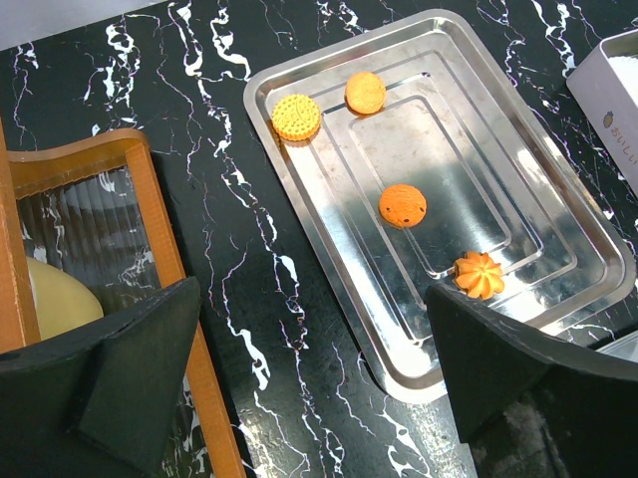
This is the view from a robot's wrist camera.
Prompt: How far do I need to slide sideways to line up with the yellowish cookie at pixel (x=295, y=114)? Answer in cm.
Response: Left: 2.4 centimetres.

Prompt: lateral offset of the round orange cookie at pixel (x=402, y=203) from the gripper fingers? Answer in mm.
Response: Right: 76 millimetres.

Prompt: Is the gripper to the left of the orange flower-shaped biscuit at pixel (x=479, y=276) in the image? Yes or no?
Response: Yes.

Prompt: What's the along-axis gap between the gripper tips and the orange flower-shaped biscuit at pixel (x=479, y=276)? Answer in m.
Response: 0.115 metres.

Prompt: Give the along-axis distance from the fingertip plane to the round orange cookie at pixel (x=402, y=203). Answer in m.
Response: 0.179 metres.

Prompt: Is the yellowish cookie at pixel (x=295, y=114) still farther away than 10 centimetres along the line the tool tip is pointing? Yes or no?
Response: Yes.

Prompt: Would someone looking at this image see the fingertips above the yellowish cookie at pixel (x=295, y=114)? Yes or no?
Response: No.

